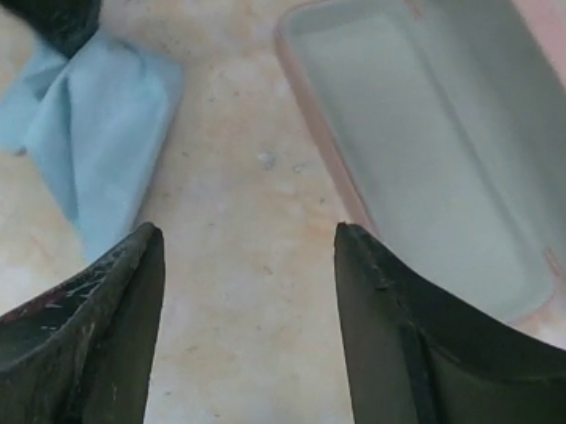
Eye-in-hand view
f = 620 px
Input: To center the gripper on the pink oblong case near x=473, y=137, go left or right?
Output: Right.
Input: Lateral offset, tool tip to the light blue cloth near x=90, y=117? A rough figure will do. Say it as you would aloud.
Output: Sixty-five millimetres left.
Input: Forward distance along the tool axis, fingertips to the pink oblong case? A rough figure will do. Say it as you would aloud.
Output: One hundred twelve millimetres.
Input: how far forward along the gripper's pointing direction is the light blue cloth relative to the finger tips
A rough figure will do. Say it as you would aloud.
Output: Eighty-six millimetres.
